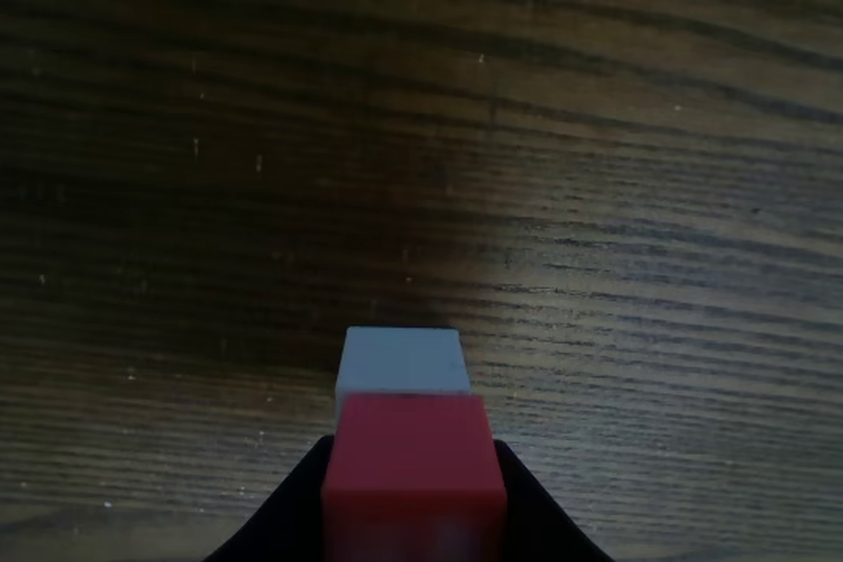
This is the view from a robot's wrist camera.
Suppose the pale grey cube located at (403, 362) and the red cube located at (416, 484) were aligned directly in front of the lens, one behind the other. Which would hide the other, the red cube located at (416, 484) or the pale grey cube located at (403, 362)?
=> the red cube
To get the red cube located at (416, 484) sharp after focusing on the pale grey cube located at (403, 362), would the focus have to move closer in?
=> yes
